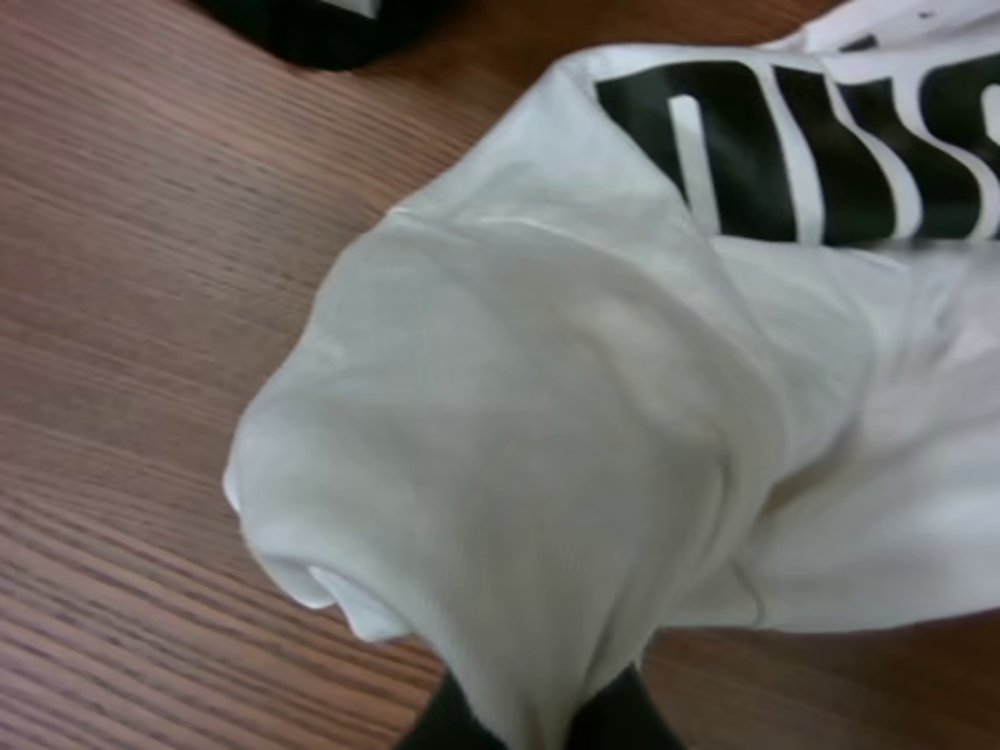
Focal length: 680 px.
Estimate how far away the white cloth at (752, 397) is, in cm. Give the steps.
True size ≈ 18.9 cm
Edges: (670, 47), (807, 629)
Size in pixels = √((807 − 670)² + (629 − 47)²) = 598 px
Depth = focal length × true size ÷ size in pixels = 680 × 18.9 ÷ 598 = 21.5 cm
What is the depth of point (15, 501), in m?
0.208
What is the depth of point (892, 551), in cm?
21.2
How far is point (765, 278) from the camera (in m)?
0.201
